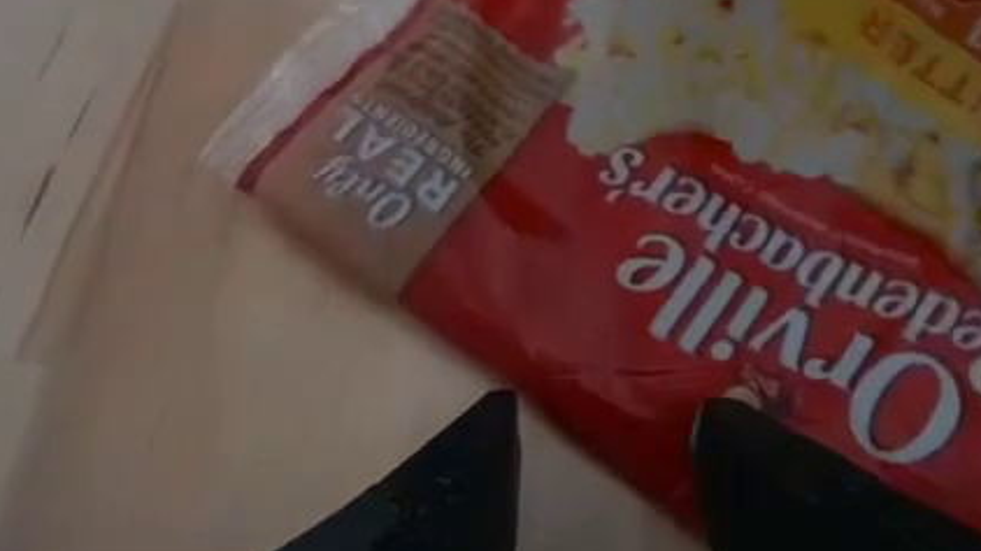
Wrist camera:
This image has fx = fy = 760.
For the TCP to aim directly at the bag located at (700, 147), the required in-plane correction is 0.012 metres right and 0.039 metres up.
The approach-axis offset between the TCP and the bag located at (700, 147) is 0.017 metres.
